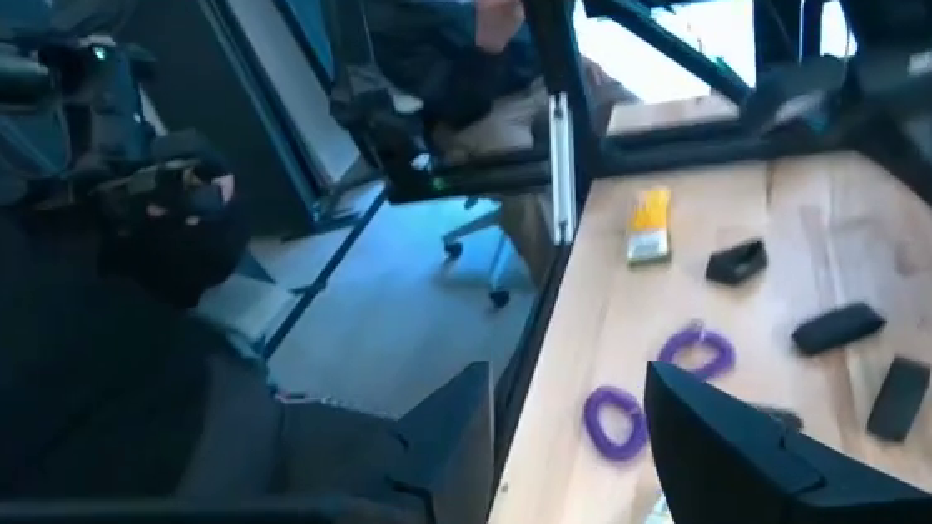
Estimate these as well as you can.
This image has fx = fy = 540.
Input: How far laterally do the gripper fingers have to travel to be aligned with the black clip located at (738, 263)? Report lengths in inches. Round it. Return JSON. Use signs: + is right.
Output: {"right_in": 6}
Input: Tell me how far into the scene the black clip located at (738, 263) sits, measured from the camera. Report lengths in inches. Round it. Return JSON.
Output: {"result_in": 17}
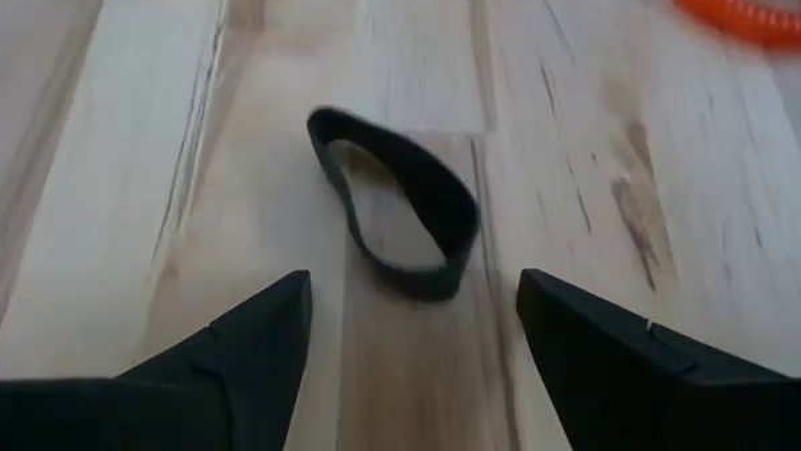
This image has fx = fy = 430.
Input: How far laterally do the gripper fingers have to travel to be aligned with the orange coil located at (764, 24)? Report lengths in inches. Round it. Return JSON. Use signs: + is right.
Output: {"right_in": 4}
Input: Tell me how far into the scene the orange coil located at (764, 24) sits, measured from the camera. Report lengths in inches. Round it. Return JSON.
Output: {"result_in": 5}
